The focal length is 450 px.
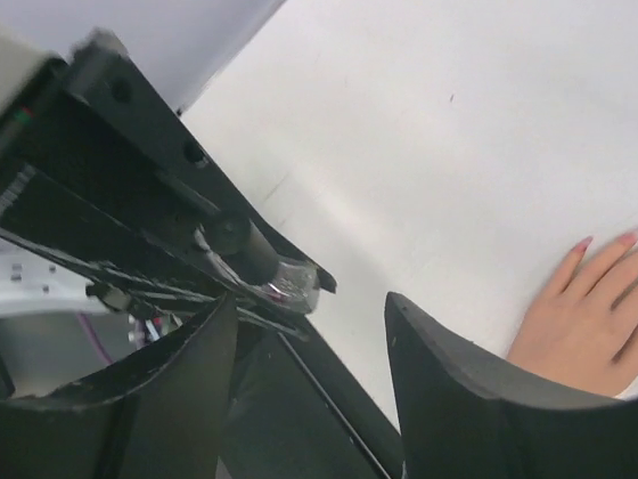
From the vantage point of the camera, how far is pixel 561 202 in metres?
0.400

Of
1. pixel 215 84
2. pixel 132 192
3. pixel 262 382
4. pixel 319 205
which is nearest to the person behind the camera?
pixel 132 192

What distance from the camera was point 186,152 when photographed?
0.167 meters

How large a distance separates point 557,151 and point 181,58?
0.512m

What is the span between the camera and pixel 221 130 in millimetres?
594

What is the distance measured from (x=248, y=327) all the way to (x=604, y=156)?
15.08 inches

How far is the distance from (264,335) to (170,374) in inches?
15.86

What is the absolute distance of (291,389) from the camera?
1.467 ft

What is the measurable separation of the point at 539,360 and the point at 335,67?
395 millimetres

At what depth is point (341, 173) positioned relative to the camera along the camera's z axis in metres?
0.500

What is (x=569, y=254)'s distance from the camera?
380mm

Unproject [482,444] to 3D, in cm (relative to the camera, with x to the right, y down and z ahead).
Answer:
(2.3, 2.9, 6.1)

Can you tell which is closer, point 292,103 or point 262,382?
point 262,382

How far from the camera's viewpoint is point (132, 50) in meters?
0.599

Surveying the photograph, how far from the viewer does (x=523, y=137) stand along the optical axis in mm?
430

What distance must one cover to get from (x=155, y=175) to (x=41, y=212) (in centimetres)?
4.7

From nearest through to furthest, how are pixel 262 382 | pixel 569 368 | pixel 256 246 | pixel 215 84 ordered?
pixel 256 246, pixel 569 368, pixel 262 382, pixel 215 84

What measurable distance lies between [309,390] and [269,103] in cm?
35.6

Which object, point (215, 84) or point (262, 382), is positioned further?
point (215, 84)

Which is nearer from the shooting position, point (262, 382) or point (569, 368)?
point (569, 368)

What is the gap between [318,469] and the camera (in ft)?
1.357

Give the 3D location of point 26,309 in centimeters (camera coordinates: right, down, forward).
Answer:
(-26.3, 6.3, 39.2)

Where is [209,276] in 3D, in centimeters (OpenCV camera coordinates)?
(-4.2, 1.4, 17.1)
